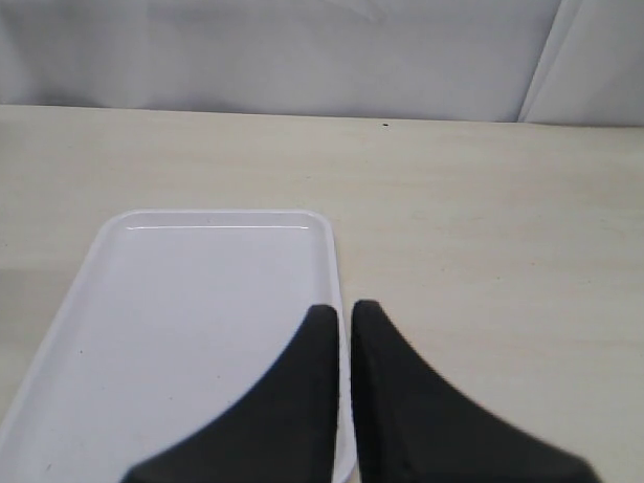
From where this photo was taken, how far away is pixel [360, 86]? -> 64.4 centimetres
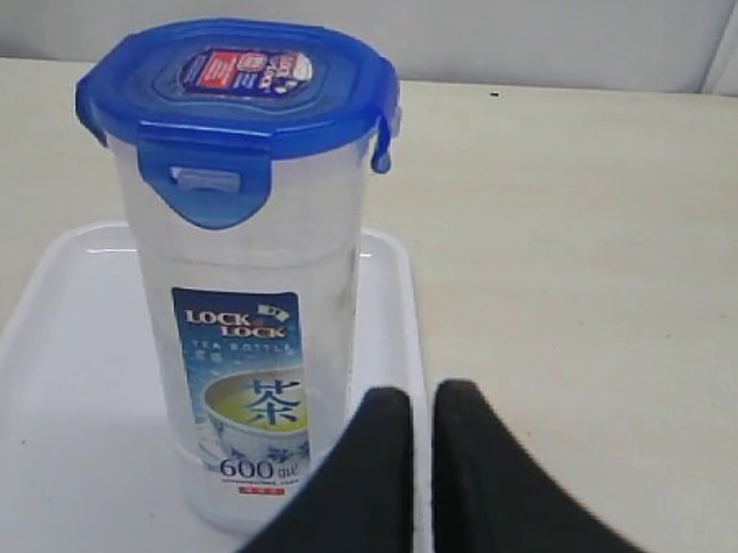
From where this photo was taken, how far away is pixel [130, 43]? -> 23.4 centimetres
